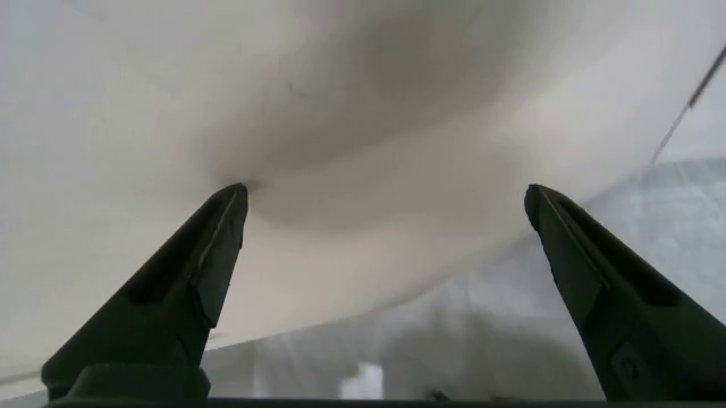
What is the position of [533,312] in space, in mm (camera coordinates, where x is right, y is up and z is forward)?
(278, -178, 601)

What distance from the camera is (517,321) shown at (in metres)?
0.613

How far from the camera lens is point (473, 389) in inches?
25.22

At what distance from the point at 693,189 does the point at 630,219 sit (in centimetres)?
8.4

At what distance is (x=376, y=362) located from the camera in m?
0.752

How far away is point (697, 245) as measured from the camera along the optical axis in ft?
1.643

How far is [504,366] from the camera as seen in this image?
61.7 centimetres

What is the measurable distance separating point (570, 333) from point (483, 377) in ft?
0.534

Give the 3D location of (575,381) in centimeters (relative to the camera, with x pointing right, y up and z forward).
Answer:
(32.3, -27.1, 55.9)

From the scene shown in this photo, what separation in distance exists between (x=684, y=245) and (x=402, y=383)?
0.513m

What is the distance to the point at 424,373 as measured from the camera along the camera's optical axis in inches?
27.29

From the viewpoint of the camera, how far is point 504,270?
0.633m

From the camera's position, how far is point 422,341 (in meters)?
0.702

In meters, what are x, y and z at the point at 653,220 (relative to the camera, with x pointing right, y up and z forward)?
(0.418, -0.026, 0.529)

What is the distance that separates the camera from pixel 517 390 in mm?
602
